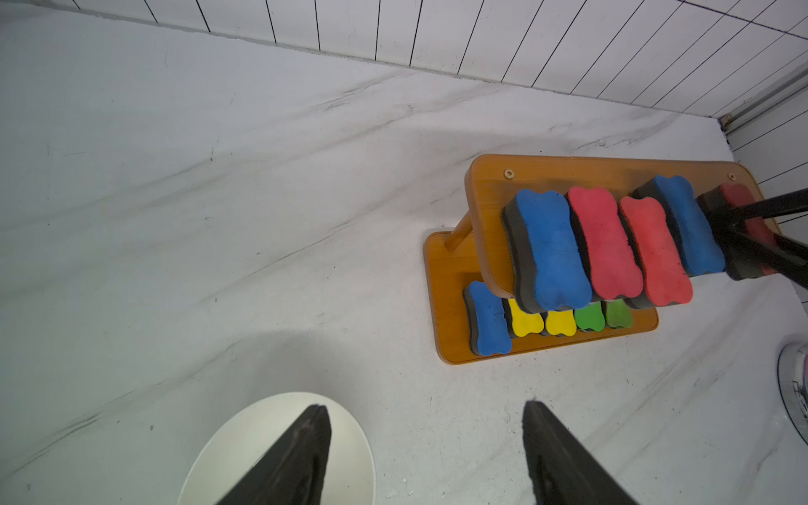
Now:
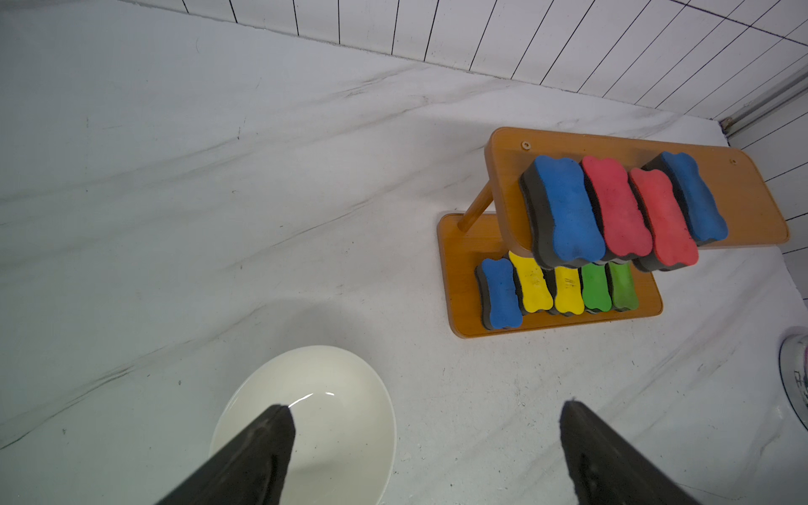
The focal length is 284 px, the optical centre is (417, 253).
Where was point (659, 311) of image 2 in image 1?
[655, 325]
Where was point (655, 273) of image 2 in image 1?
hidden
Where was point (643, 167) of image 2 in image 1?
[634, 193]
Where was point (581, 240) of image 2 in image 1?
[565, 286]
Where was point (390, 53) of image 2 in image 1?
[374, 59]
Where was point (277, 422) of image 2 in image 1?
on the gripper
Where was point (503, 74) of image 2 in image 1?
[492, 78]
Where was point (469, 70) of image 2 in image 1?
[456, 74]
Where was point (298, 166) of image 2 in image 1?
[275, 187]
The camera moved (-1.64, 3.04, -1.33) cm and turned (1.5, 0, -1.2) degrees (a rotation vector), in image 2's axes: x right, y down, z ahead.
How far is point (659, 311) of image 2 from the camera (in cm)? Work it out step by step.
Match in image 1: (655, 325)
Lens distortion: small
With the camera's turn undone = (655, 325) rotated by (-1.5, 0, 1.2) degrees = (655, 338)
Parallax in y = 338 - 311 = 27 px
Pixels from centre = 338 - 253 = 85 px
Depth = (focal length × move down - pixels from centre × move ahead) / parallax = (284 × 3.04 - 85 × (-1.33)) / 27 = (863.36 - (-113.05)) / 27 = 976.41 / 27 = 36.2 cm
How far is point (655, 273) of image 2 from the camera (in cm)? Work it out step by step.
Match in image 1: hidden, so can't triangulate
Depth ≈ 39.8 cm
